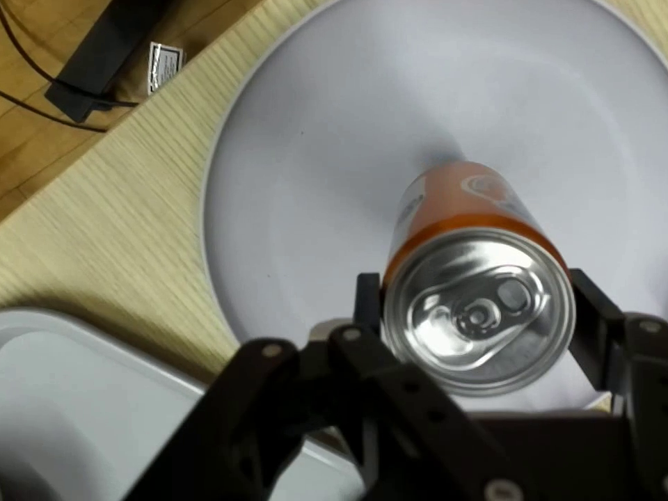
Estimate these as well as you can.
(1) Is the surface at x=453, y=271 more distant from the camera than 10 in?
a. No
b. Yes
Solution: a
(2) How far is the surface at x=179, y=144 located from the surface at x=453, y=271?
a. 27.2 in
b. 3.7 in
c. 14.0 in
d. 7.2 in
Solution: d
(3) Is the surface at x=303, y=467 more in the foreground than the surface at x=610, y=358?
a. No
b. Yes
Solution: a
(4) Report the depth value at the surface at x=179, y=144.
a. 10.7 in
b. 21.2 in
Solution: a
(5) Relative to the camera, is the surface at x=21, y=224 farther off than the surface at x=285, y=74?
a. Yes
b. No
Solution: a
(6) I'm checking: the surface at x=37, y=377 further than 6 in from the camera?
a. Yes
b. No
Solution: a
